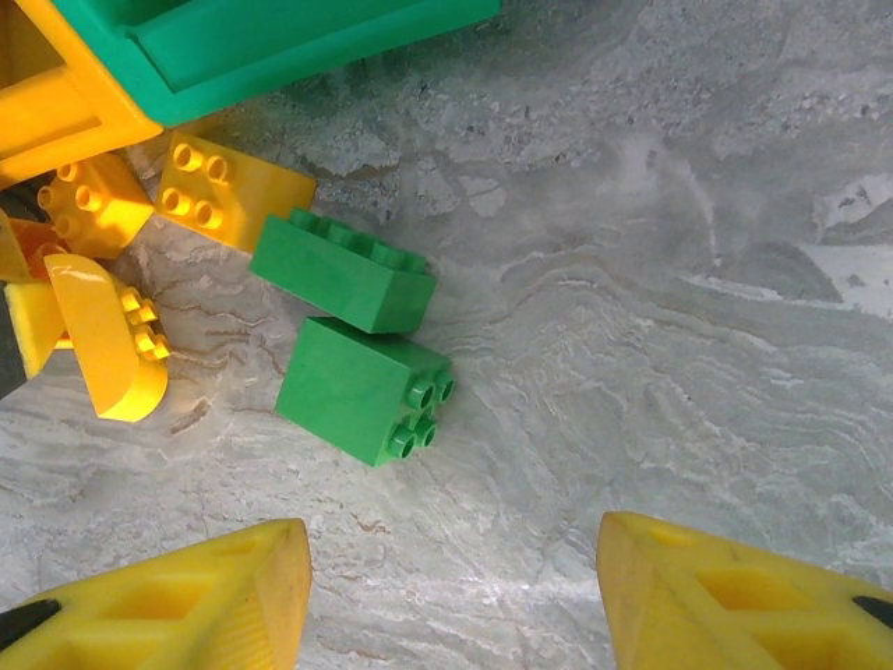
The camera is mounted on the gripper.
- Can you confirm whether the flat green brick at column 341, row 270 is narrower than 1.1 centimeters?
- no
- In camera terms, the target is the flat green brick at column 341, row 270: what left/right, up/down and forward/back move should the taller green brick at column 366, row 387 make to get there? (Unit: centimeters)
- left 0.8 centimeters, up 3.4 centimeters, forward 0.2 centimeters
